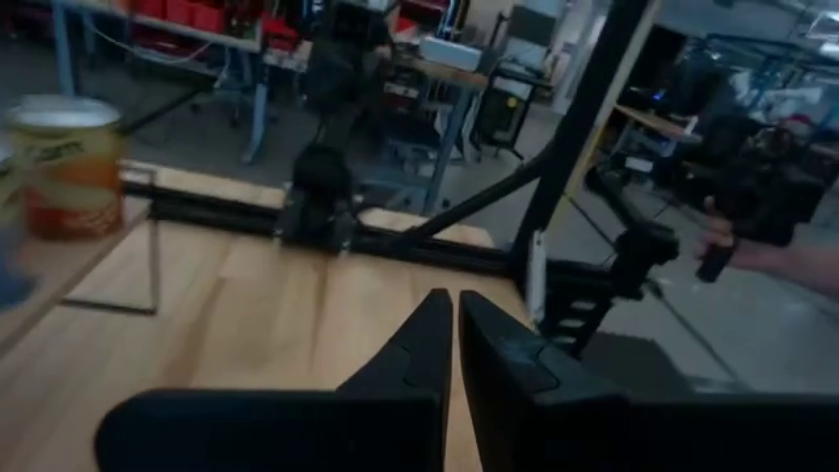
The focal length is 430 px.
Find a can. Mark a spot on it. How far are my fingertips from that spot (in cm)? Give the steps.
Where the fingertips would meet: at (462, 314), depth: about 11.0 cm
Can: at (59, 165), depth: about 31.2 cm
Ahead = object depth - fingertip depth = 31.2 - 11.0 = 20.2 cm
Right of the fingertips: about -28.0 cm
Down from the fingertips: about -7.5 cm
Total distance = sqrt(ahead^2 + right^2 + down^2) = sqrt(20.2^2 + (-28.0)^2 + (-7.5)^2) = 35.3 cm
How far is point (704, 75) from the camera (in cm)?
479.6
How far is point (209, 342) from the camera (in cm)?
48.0
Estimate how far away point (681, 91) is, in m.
4.945
